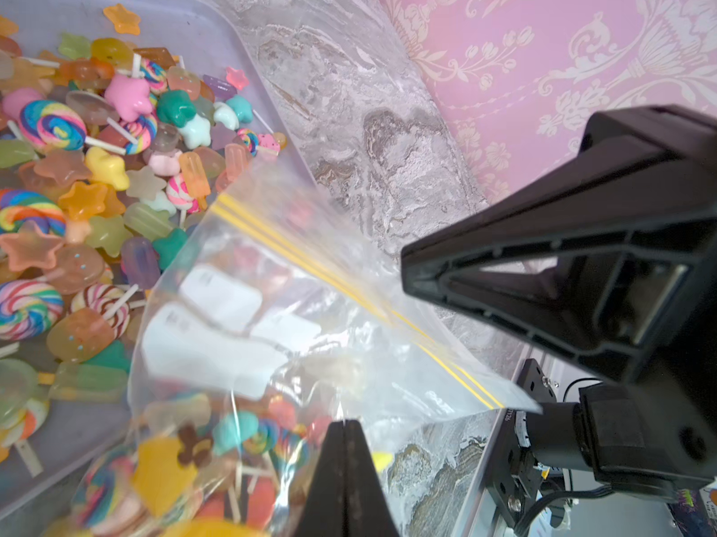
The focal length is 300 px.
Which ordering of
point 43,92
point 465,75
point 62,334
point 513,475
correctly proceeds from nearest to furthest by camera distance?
point 62,334
point 43,92
point 513,475
point 465,75

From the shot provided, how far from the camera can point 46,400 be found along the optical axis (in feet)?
0.424

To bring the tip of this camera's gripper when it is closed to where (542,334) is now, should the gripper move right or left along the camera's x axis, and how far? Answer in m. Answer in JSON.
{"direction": "right", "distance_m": 0.068}

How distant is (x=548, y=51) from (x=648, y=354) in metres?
0.548

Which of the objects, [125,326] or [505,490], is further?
[505,490]

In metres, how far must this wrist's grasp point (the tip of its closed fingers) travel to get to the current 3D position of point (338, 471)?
0.024

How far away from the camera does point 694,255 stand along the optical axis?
0.248ft

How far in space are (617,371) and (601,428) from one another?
0.870ft

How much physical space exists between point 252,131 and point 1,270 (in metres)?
0.172

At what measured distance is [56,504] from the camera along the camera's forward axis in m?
0.130

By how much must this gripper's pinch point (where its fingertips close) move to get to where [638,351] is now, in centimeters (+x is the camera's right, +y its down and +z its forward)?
(8.9, -2.5, 0.0)

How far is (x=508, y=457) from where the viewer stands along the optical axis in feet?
1.122

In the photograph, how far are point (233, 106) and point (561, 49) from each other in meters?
0.502

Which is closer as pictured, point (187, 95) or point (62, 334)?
point (62, 334)

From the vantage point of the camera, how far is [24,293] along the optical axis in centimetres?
12.2

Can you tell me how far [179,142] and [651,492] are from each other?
0.451 meters

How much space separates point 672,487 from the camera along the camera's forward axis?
10.29 inches

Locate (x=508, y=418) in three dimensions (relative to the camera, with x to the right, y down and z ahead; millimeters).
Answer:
(173, 163, 362)

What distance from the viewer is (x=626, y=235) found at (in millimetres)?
81

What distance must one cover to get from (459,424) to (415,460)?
0.239 feet

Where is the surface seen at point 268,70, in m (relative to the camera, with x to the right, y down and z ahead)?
(-0.092, -0.189, 0.299)

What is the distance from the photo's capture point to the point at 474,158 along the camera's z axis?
59.0 centimetres

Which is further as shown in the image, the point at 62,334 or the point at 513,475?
the point at 513,475

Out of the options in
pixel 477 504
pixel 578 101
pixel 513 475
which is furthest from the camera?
pixel 578 101

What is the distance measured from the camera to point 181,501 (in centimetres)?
11.1

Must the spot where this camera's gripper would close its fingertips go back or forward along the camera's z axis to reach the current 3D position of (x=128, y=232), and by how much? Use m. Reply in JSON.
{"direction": "forward", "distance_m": 0.067}

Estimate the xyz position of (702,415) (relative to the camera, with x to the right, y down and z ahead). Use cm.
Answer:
(9.0, 3.6, 8.4)
